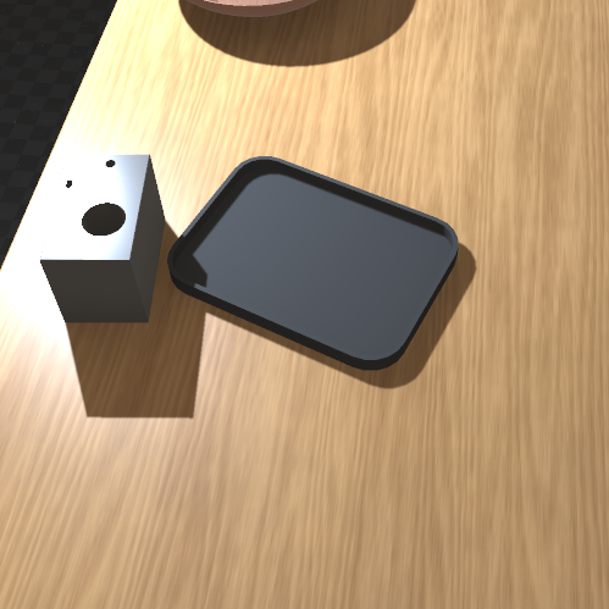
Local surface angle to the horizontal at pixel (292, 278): 0 degrees
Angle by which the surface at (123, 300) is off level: 90 degrees
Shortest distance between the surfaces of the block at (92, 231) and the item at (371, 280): 1.0 cm
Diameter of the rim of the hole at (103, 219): 2.9 cm
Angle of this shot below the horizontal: 54 degrees
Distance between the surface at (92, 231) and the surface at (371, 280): 19.8 cm
